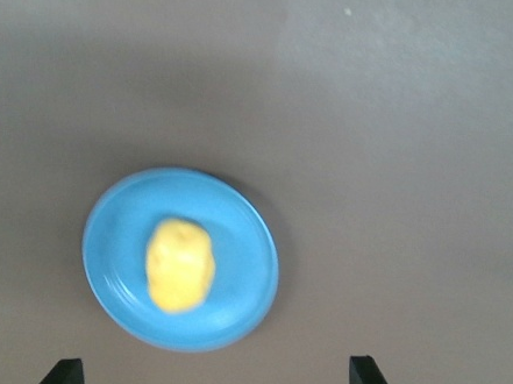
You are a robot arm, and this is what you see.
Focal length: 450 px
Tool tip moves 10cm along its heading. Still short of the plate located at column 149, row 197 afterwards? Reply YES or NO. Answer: YES.
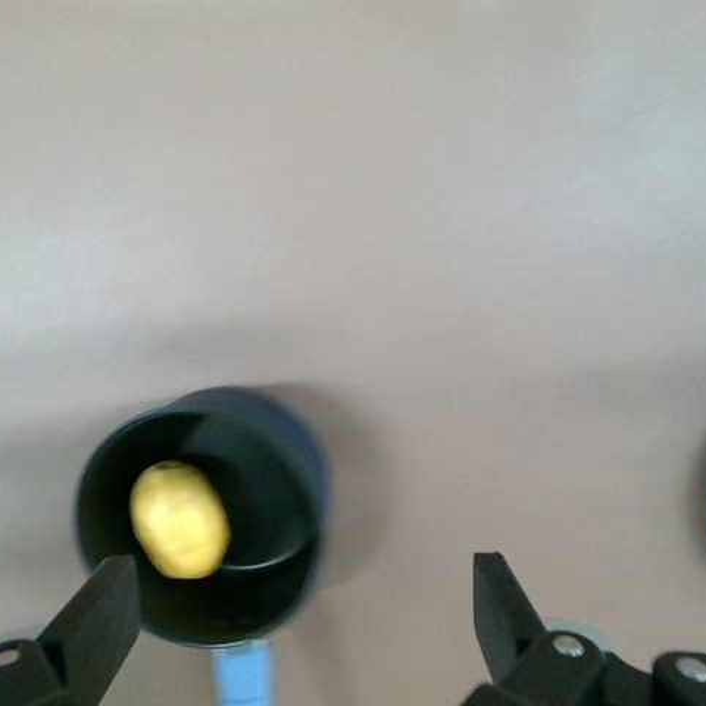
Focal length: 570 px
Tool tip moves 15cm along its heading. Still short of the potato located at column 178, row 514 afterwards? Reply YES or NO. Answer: YES.
